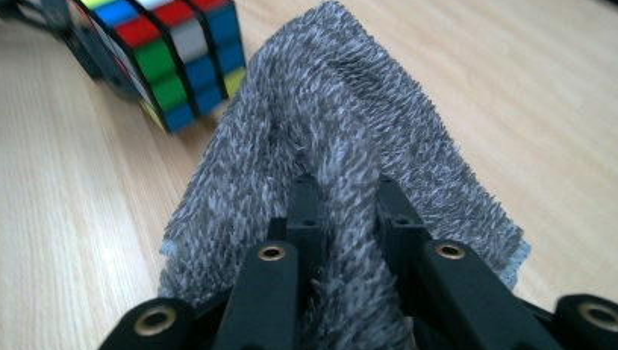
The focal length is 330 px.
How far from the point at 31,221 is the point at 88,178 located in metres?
0.035

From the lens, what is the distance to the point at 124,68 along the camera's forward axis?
0.169m

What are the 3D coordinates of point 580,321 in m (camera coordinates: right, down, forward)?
(0.044, 0.024, 0.052)

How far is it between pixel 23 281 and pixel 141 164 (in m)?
0.080

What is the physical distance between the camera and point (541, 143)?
0.234 m

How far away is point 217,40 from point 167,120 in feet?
0.163

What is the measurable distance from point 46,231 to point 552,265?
27.4cm

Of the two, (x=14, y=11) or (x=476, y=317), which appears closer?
(x=476, y=317)

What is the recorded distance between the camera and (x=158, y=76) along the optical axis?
0.513ft

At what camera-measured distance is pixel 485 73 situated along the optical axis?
0.279 m

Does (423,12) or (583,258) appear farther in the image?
(423,12)

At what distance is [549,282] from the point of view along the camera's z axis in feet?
0.570

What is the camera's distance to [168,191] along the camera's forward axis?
19.2 centimetres

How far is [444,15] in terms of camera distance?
0.331 meters

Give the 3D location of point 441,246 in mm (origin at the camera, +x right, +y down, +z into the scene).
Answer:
(29, 15, 70)

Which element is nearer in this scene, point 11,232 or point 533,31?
point 11,232

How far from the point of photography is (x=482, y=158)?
222mm

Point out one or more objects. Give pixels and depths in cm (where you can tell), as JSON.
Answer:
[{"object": "cube", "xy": [174, 55], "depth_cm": 15.5}, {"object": "cloth", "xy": [333, 144]}]
